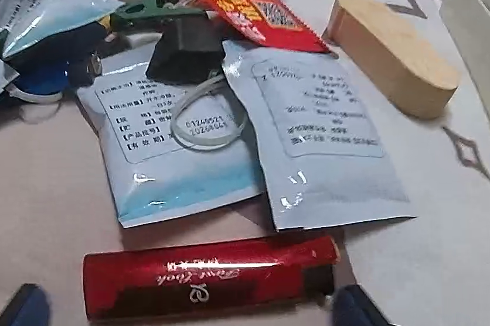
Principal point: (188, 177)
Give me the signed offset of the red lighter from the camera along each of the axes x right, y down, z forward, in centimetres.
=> (0.6, 2.6, 10.4)
